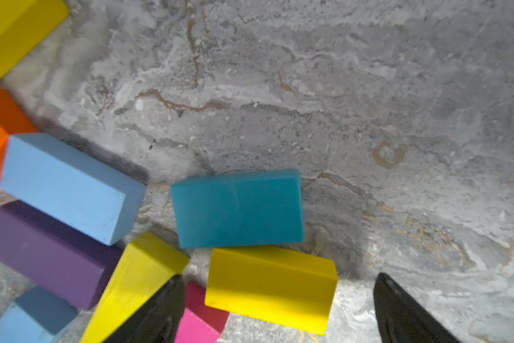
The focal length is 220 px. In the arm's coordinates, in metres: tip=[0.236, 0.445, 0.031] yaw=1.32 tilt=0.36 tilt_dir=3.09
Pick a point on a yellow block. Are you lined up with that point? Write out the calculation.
Yellow block: pixel (272, 285)
Spot straight below the gripper: (283, 279)
Gap right in the picture ~ -0.006 m
Gap up in the picture ~ -0.002 m
Picture right, in the arm's axes = (cos(yaw), sin(yaw)) = (cos(1.32), sin(1.32)) = (0.248, 0.969)
Picture up, in the arm's axes = (-sin(yaw), cos(yaw)) = (-0.969, 0.248)
Move = gap right * picture right + gap up * picture up = -0.006 * (0.248, 0.969) + (-0.002) * (-0.969, 0.248) = (0.000, -0.006) m
New position = tip + move = (0.236, 0.445) + (0.000, -0.006) = (0.236, 0.439) m
Distance to move = sqrt(0.000**2 + (-0.006)**2) = 0.006 m
Lined up (within 0.02 m)? 0.006 < 0.02, so yes
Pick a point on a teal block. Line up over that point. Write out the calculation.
Teal block: pixel (238, 209)
Spot straight below the gripper: (283, 279)
Gap right in the picture ~ -0.021 m
Gap up in the picture ~ 0.031 m
Picture right, in the arm's axes = (cos(yaw), sin(yaw)) = (cos(1.32), sin(1.32)) = (0.248, 0.969)
Picture up, in the arm's axes = (-sin(yaw), cos(yaw)) = (-0.969, 0.248)
Move = gap right * picture right + gap up * picture up = -0.021 * (0.248, 0.969) + 0.031 * (-0.969, 0.248) = (-0.035, -0.013) m
New position = tip + move = (0.236, 0.445) + (-0.035, -0.013) = (0.201, 0.432) m
Distance to move = sqrt((-0.035)**2 + (-0.013)**2) = 0.037 m
Lined up before the move (within 0.02 m)? 0.037 >= 0.02, so no
